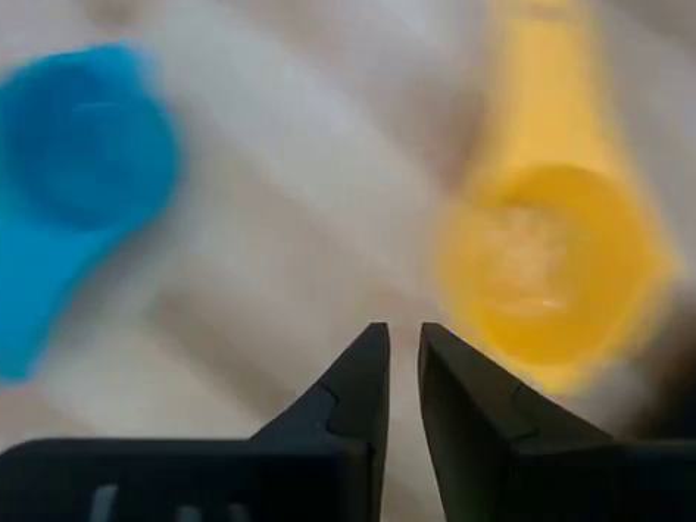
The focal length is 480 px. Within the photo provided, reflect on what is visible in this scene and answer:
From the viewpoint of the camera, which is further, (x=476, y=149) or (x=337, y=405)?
(x=476, y=149)

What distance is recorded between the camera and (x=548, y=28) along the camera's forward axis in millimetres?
203

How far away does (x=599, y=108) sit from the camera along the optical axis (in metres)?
0.207

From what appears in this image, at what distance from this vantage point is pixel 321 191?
210 mm

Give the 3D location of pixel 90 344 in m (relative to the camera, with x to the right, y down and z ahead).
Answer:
(-0.115, 0.038, 0.215)

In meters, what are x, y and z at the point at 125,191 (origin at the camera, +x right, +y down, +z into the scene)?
(-0.094, -0.029, 0.203)

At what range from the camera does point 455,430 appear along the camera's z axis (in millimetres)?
77

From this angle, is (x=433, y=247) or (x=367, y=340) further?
(x=433, y=247)

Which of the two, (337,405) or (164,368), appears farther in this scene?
(164,368)

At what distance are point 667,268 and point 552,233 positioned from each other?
0.192 feet

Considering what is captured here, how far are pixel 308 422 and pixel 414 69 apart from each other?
17.9 cm

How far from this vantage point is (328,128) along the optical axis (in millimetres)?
206

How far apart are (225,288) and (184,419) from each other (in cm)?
6.5

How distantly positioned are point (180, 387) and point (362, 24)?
0.180 metres

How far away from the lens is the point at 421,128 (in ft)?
0.680

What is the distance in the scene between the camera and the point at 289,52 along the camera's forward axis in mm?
202

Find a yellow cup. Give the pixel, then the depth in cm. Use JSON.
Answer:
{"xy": [554, 275], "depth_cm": 21.5}

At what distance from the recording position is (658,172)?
21.1 centimetres
